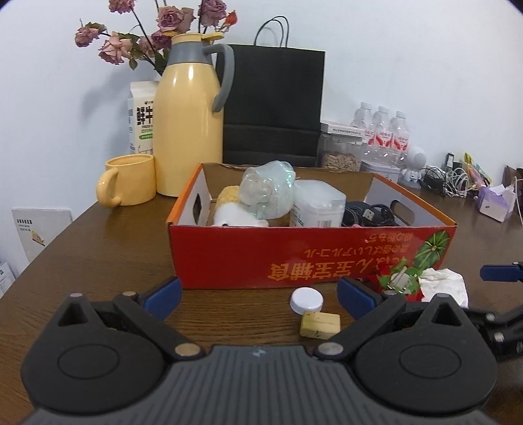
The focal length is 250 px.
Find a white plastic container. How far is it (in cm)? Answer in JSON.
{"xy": [318, 204], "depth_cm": 24.3}
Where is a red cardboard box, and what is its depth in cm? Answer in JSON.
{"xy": [311, 251], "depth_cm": 21.6}
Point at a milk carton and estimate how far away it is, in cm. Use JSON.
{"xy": [142, 118], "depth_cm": 44.8}
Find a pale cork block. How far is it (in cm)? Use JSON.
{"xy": [320, 324], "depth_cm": 18.1}
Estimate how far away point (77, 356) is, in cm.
4.4
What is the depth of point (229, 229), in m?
0.20
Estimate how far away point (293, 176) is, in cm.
26.7
